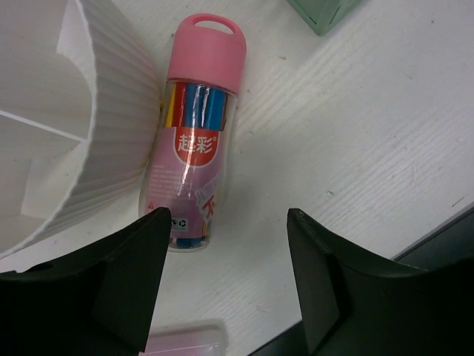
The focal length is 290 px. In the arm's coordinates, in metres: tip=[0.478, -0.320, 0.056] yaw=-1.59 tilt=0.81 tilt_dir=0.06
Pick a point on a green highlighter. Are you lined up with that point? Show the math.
Green highlighter: at (321, 14)
Where the gripper would land if lowered straight down: (236, 200)
Gap right in the image ≈ 0.050 m
Gap up in the image ≈ 0.106 m
Image right, in the arm's axes = (cos(yaw), sin(yaw)) = (cos(-1.59), sin(-1.59)) = (-0.019, -1.000)
Image up, in the arm's axes = (-sin(yaw), cos(yaw)) = (1.000, -0.019)
Move = gap right × image right + gap up × image up = 0.050 × (-0.019, -1.000) + 0.106 × (1.000, -0.019) = (0.105, -0.052) m
New position = tip + move = (0.478, -0.320) + (0.105, -0.052) = (0.583, -0.372) m
Length of the move = √(0.105² + (-0.052)²) = 0.117 m
Lined up (within 0.02 m)? 0.117 ≥ 0.02, so no
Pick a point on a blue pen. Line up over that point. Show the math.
Blue pen: at (216, 98)
Where the gripper would land if lowered straight down: (236, 200)
Gap right in the image ≈ -0.006 m
Gap up in the image ≈ 0.060 m
Image right, in the arm's axes = (cos(yaw), sin(yaw)) = (cos(-1.59), sin(-1.59)) = (-0.019, -1.000)
Image up, in the arm's axes = (-sin(yaw), cos(yaw)) = (1.000, -0.019)
Move = gap right × image right + gap up × image up = -0.006 × (-0.019, -1.000) + 0.060 × (1.000, -0.019) = (0.060, 0.005) m
New position = tip + move = (0.478, -0.320) + (0.060, 0.005) = (0.538, -0.315) m
Length of the move = √(0.060² + 0.005²) = 0.060 m
Lined up to begin with (within 0.02 m)? 0.060 ≥ 0.02, so no
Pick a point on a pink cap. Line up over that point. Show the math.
Pink cap: at (208, 55)
Where the gripper would land if lowered straight down: (236, 200)
Gap right in the image ≈ -0.010 m
Gap up in the image ≈ 0.081 m
Image right, in the arm's axes = (cos(yaw), sin(yaw)) = (cos(-1.59), sin(-1.59)) = (-0.019, -1.000)
Image up, in the arm's axes = (-sin(yaw), cos(yaw)) = (1.000, -0.019)
Move = gap right × image right + gap up × image up = -0.010 × (-0.019, -1.000) + 0.081 × (1.000, -0.019) = (0.081, 0.008) m
New position = tip + move = (0.478, -0.320) + (0.081, 0.008) = (0.559, -0.312) m
Length of the move = √(0.081² + 0.008²) = 0.081 m
Lined up to begin with (within 0.02 m)? 0.081 ≥ 0.02, so no
